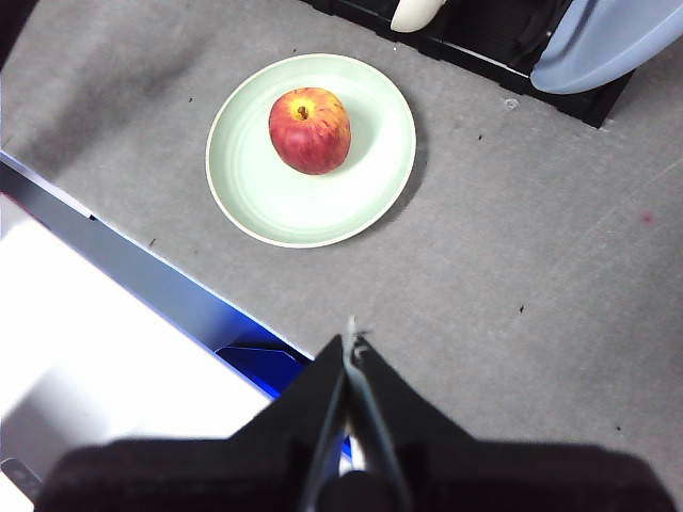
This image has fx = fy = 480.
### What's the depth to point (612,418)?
374mm.

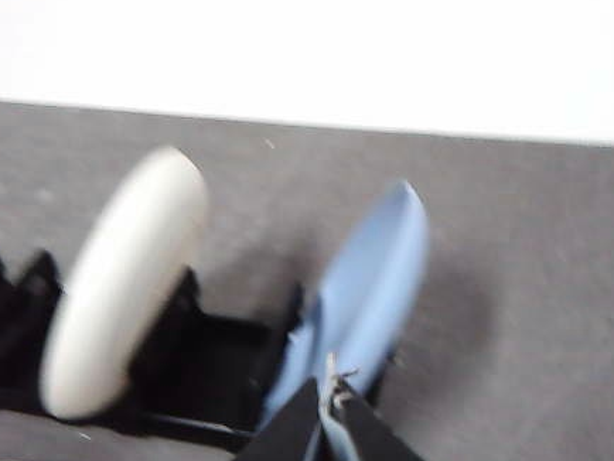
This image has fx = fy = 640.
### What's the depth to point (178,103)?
856mm.

